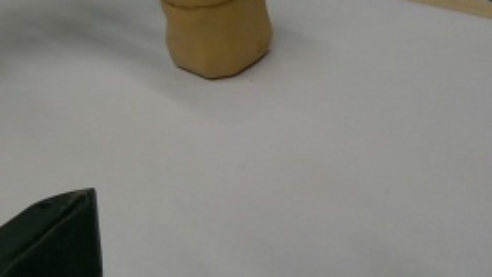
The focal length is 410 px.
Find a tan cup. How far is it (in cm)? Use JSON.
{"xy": [213, 4], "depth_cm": 28.1}
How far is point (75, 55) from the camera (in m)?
0.371
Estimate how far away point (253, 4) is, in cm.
30.2
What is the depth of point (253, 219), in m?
0.216
